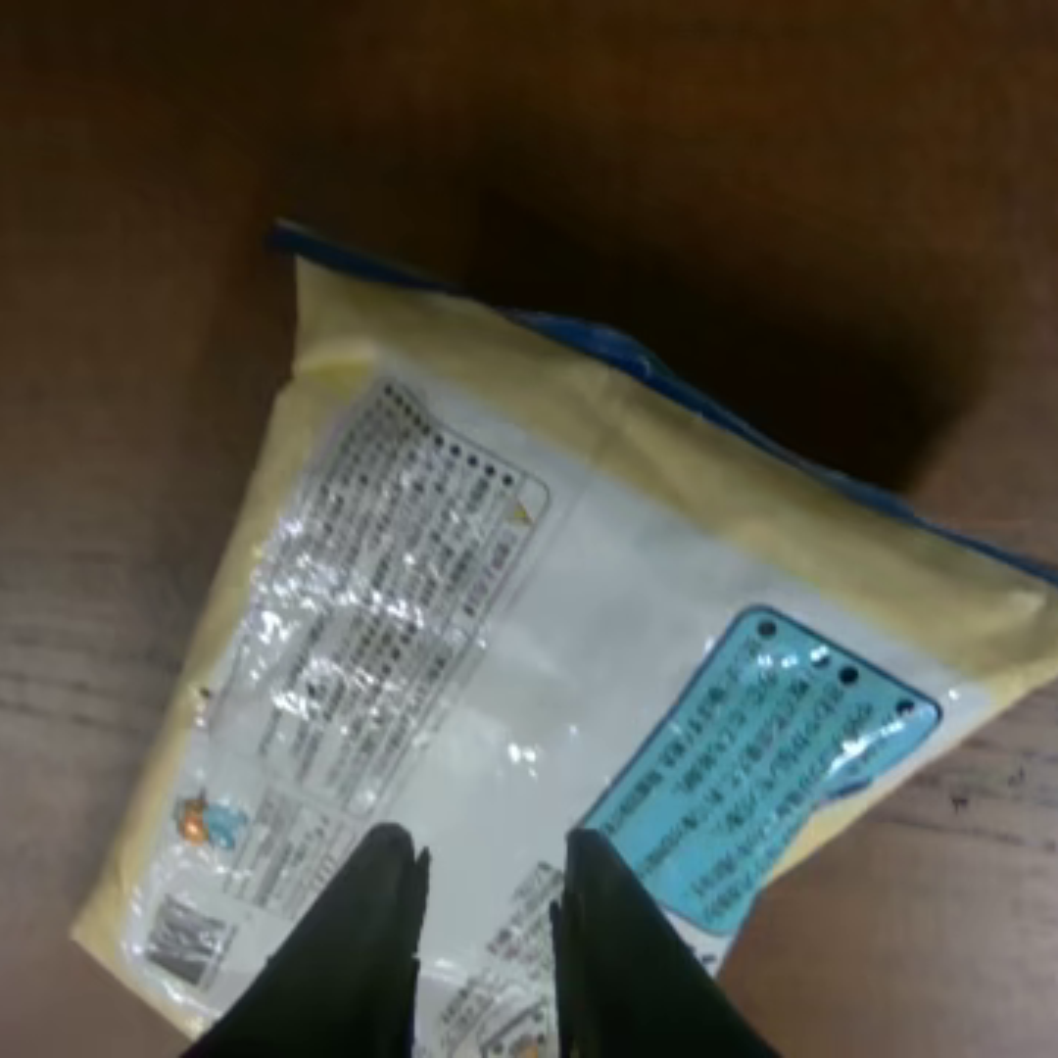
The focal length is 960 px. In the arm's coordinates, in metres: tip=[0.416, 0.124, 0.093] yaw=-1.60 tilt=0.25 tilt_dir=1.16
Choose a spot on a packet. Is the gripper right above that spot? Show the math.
Packet: at (571, 618)
Going straight down, the gripper lands at: (568, 641)
Gap right in the image ~ 0.001 m
Gap up in the image ~ 0.004 m
Image right, in the arm's axes = (cos(yaw), sin(yaw)) = (cos(-1.60), sin(-1.60)) = (-0.029, -1.000)
Image up, in the arm's axes = (-sin(yaw), cos(yaw)) = (1.000, -0.029)
Move = gap right * image right + gap up * image up = 0.001 * (-0.029, -1.000) + 0.004 * (1.000, -0.029) = (0.004, -0.001) m
Target = tip + move = (0.416, 0.124) + (0.004, -0.001) = (0.420, 0.123) m
Length of the move = sqrt(0.004**2 + (-0.001)**2) = 0.004 m
Lined up (within 0.02 m)? 0.004 < 0.02, so yes
